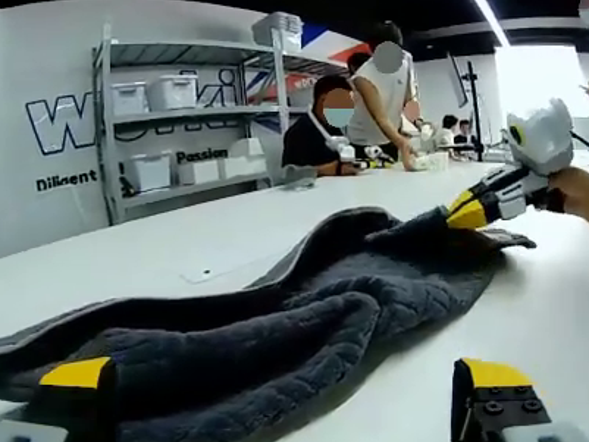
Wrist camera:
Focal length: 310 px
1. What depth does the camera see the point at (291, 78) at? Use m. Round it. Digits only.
3.8
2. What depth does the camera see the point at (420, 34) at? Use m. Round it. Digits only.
5.2
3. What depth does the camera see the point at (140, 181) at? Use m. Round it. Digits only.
2.2
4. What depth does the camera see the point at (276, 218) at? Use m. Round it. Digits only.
0.7
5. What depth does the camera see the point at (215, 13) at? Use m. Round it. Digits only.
3.0
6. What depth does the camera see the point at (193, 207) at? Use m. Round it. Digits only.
1.0
